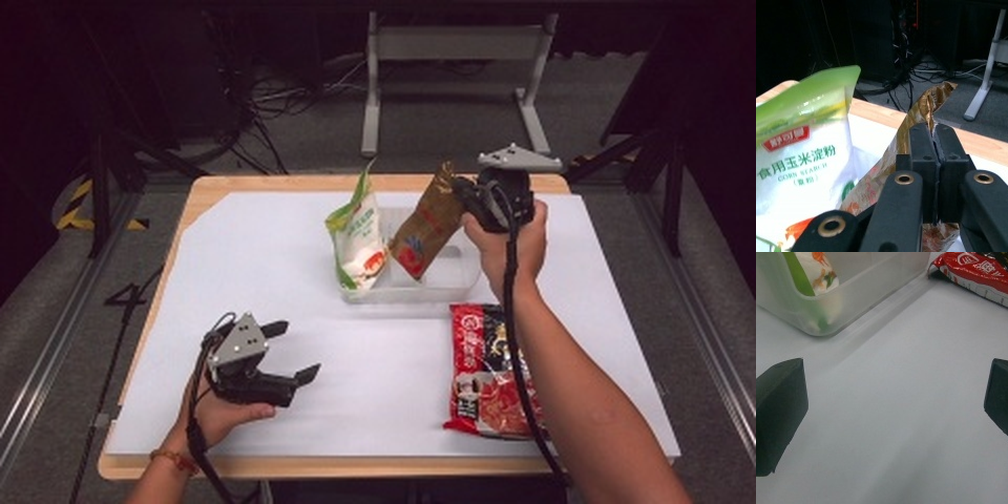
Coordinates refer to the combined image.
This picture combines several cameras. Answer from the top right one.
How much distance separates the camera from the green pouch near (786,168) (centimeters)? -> 23.0cm
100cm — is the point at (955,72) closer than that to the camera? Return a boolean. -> false
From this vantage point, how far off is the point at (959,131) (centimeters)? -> 43.0cm
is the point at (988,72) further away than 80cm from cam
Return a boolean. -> true
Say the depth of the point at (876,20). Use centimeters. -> 145.1cm
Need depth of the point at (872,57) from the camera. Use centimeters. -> 164.1cm
